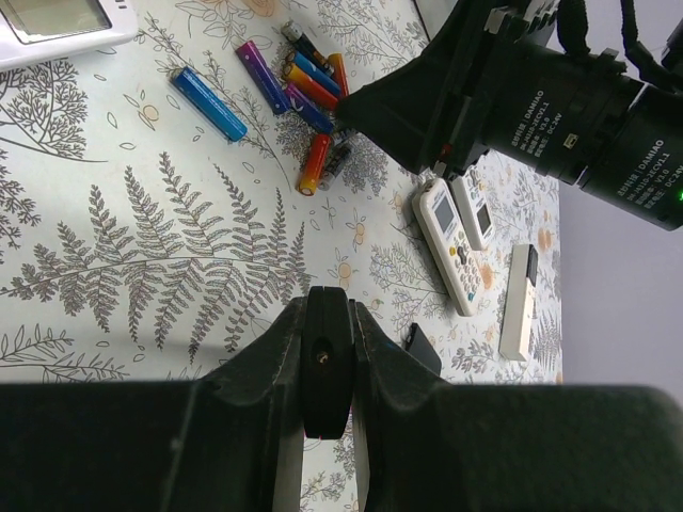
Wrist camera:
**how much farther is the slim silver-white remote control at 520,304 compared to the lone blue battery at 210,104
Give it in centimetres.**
29.8 cm

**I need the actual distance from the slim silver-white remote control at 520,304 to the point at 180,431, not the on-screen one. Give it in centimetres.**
53.7 cm

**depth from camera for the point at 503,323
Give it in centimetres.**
51.0 cm

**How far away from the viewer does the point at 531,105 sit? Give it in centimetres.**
20.3 cm

